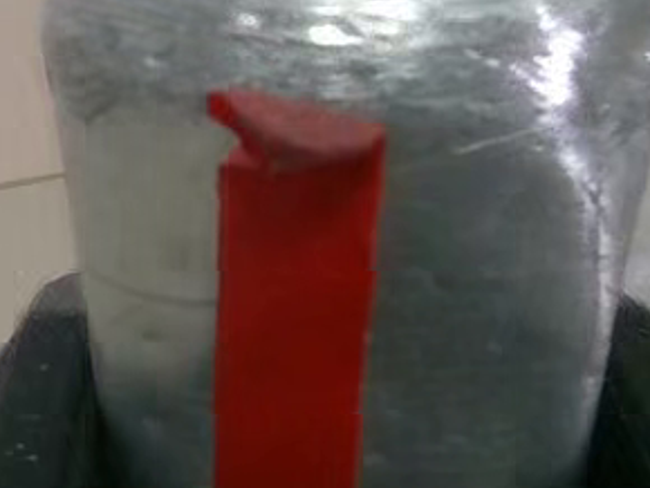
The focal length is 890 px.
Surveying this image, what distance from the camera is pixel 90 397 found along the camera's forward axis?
0.07 metres

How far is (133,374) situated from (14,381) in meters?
0.01

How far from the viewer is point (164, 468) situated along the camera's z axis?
0.07 metres

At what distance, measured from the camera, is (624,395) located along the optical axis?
72 mm

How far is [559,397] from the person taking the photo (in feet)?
0.21

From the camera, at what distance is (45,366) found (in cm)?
7.0

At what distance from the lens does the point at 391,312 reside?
0.06m

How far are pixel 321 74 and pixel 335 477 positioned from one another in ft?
0.09

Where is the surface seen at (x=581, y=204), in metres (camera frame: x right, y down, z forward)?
(0.017, -0.003, 0.062)

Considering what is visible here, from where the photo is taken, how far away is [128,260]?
62 millimetres

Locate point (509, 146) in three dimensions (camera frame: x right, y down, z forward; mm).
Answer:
(12, -6, 59)

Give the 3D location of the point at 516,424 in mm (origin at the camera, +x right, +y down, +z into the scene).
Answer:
(13, 13, 64)

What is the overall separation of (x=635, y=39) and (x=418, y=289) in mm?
24

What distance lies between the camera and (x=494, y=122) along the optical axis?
0.06 metres

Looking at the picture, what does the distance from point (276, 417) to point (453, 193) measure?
1.9 cm

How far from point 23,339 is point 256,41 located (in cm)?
3.4

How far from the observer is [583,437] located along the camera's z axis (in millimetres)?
70
